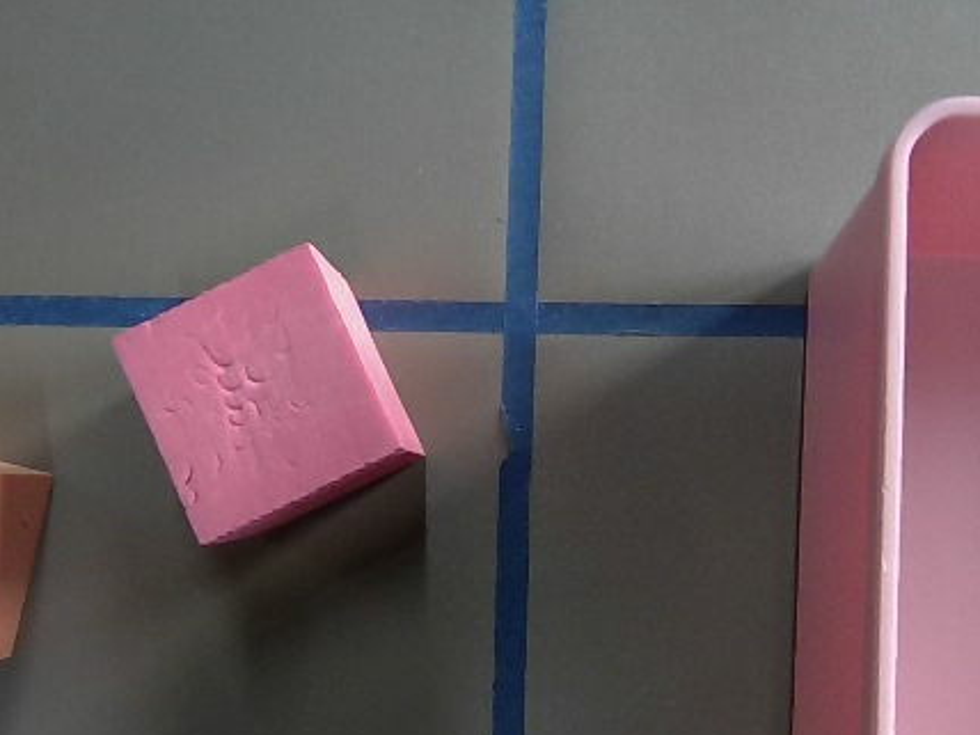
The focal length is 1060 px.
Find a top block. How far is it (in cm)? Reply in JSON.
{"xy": [266, 397], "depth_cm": 28.0}
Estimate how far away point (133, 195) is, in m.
0.35
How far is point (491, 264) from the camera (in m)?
0.33
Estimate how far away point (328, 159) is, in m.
0.34
